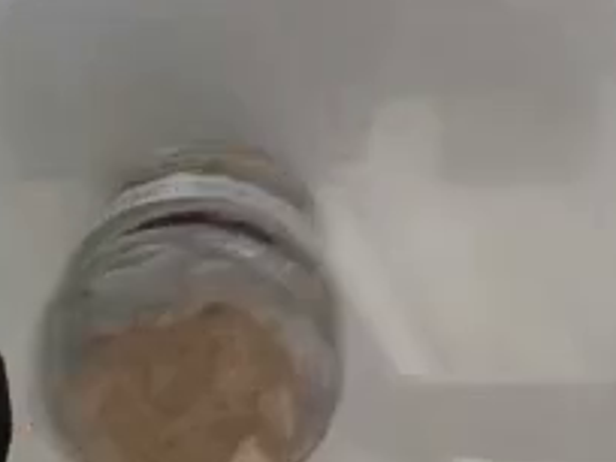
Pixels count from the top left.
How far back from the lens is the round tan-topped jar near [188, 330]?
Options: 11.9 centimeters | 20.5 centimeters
11.9 centimeters

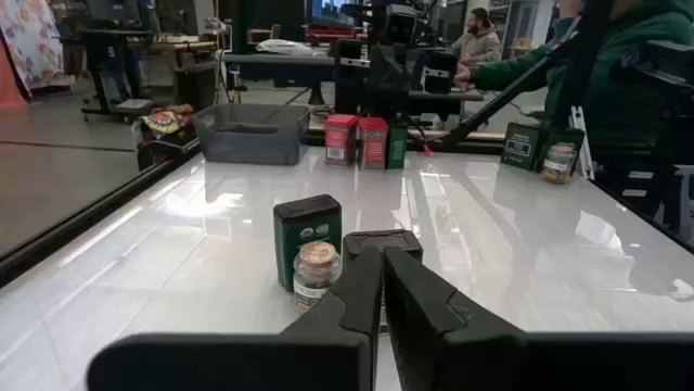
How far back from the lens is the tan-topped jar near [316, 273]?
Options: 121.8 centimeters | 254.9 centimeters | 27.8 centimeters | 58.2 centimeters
27.8 centimeters

